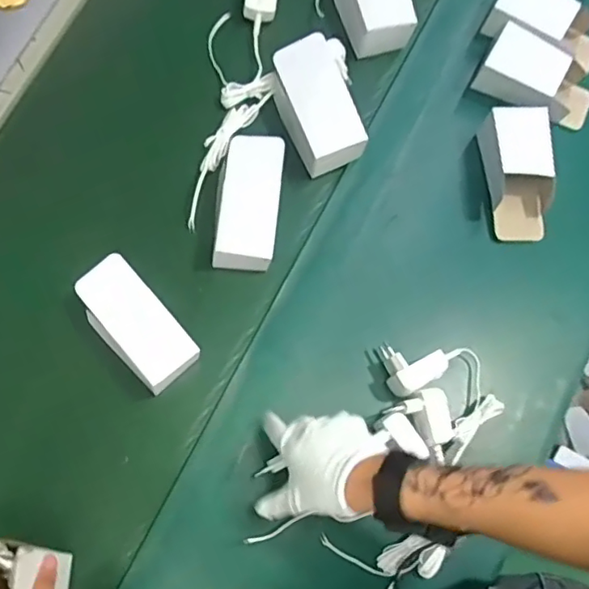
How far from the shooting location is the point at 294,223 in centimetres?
67.8

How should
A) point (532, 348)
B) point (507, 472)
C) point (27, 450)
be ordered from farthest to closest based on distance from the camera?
point (532, 348)
point (27, 450)
point (507, 472)

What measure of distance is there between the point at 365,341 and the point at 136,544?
34.2 cm

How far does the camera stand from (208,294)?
2.072ft

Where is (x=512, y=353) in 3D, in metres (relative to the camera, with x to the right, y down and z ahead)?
(0.249, 0.074, 0.683)

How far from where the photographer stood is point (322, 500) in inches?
18.79

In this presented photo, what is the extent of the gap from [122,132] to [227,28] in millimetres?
191

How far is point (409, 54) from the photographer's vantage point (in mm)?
793

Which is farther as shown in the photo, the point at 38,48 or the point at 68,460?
the point at 38,48

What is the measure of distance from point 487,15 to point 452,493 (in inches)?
24.93

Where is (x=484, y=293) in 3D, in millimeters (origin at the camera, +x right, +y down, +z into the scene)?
(219, 5, 700)

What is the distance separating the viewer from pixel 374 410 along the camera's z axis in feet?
2.010

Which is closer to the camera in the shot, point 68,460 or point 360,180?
point 68,460

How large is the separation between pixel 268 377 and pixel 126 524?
0.222 metres

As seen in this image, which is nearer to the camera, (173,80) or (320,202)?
(320,202)

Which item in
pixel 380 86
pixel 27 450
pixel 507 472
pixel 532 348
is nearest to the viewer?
pixel 507 472

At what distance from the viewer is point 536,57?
78.7cm

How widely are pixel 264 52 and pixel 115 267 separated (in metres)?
0.351

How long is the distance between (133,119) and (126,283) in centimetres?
32.0

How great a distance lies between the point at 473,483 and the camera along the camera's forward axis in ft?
1.345

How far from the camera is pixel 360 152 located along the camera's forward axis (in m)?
0.697

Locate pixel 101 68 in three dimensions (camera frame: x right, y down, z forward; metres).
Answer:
(-0.266, -0.302, 0.778)

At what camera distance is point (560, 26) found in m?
0.796
